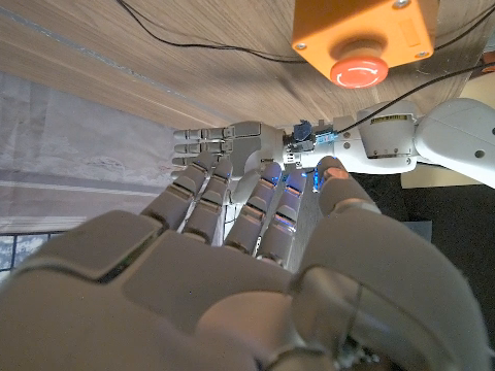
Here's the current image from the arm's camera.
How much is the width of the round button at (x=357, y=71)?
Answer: Around 22 millimeters across.
